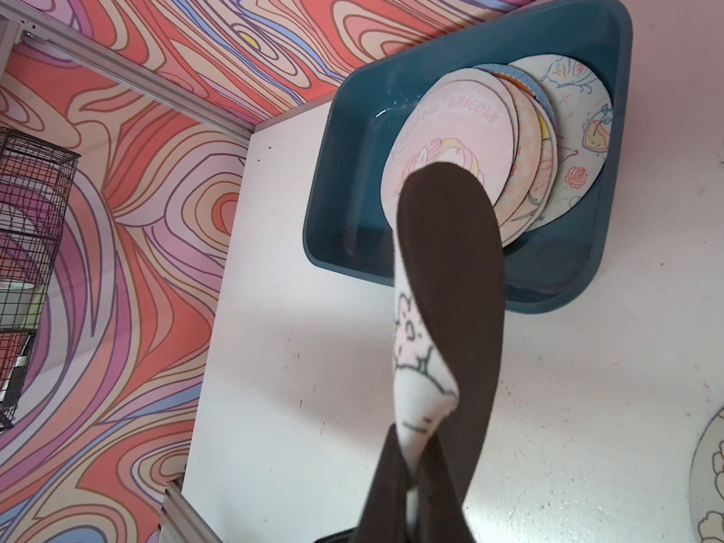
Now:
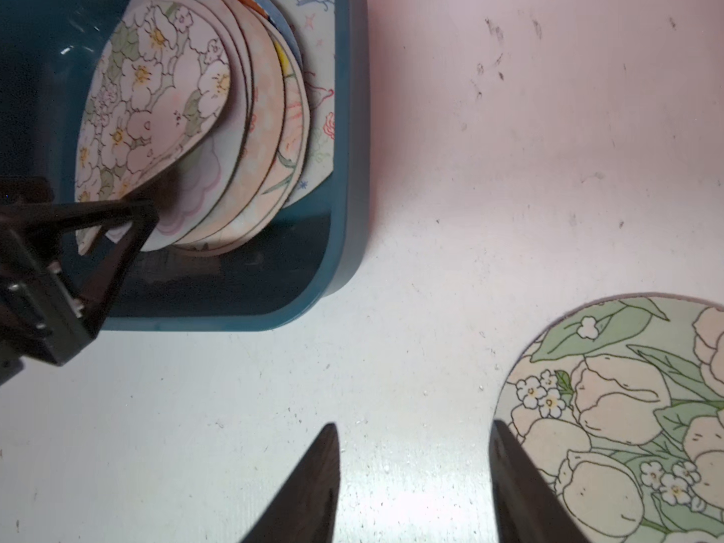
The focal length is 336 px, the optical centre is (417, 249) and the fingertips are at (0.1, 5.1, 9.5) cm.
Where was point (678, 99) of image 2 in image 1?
out of view
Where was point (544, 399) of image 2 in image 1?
out of view
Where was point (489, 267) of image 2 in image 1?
[712, 312]
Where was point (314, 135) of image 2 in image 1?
[557, 183]
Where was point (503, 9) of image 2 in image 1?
out of view
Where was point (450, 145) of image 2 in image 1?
[684, 203]
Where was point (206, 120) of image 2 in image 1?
[481, 162]
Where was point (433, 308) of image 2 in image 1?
[647, 334]
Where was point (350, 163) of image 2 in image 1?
[600, 205]
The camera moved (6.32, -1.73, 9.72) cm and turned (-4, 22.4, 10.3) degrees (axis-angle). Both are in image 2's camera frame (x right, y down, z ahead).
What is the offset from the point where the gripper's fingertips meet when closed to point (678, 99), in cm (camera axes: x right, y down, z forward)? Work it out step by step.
Match in image 1: out of view, so can't triangulate
Depth ≈ 19.4 cm
Right of the camera ≈ 15.2 cm
Down from the camera ≈ -8.1 cm
Offset = (right, down, depth) - fingertips = (15.2, -8.1, 19.4) - (0.1, 5.1, 9.5) = (15.1, -13.2, 9.9) cm
Is that point where the fingertips would close? no
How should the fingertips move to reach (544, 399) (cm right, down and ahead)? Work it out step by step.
Match in image 1: out of view, so can't triangulate
Depth ≈ 19.9 cm
Right of the camera ≈ 7.5 cm
Down from the camera ≈ 8.3 cm
Offset = (right, down, depth) - fingertips = (7.5, 8.3, 19.9) - (0.1, 5.1, 9.5) = (7.4, 3.2, 10.4) cm
Is that point where the fingertips would close? no
